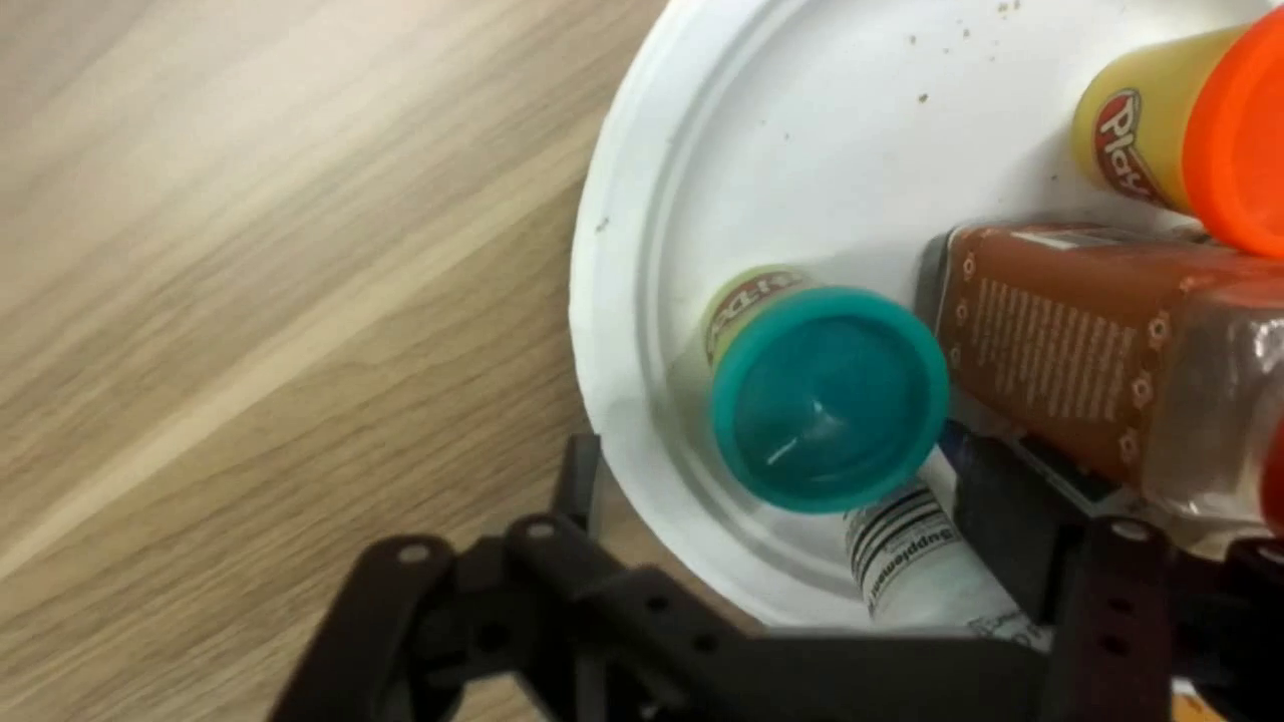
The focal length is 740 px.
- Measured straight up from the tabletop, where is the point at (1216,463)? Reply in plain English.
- It's 10.2 cm up.
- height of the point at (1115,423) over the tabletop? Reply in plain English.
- Its height is 8.7 cm.
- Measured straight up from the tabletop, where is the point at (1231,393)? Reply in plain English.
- It's 10.1 cm up.
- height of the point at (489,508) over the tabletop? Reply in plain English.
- Its height is 0.0 cm.
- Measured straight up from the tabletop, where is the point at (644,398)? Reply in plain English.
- It's 2.1 cm up.
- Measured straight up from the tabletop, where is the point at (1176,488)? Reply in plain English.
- It's 10.0 cm up.
